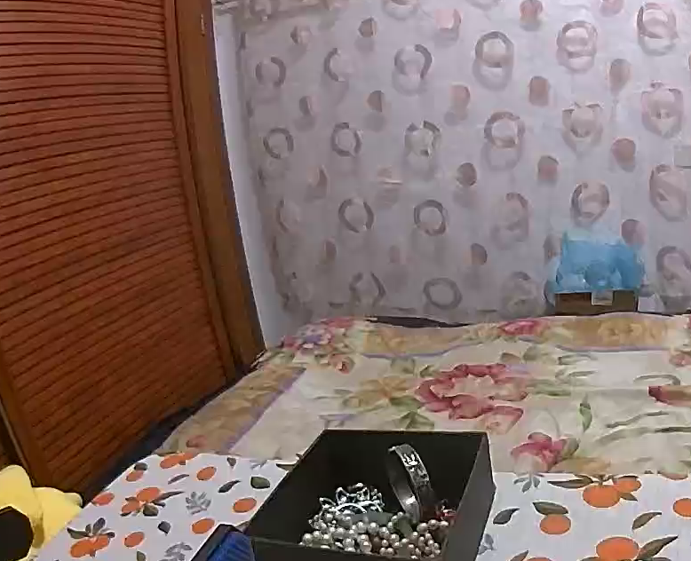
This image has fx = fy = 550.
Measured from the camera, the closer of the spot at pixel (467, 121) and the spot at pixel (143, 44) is the spot at pixel (143, 44).
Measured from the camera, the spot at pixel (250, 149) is 244 cm away.
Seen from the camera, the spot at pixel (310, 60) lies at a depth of 223 cm.
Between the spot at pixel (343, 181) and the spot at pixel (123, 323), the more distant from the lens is the spot at pixel (343, 181).
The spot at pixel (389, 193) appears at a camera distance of 224 cm.
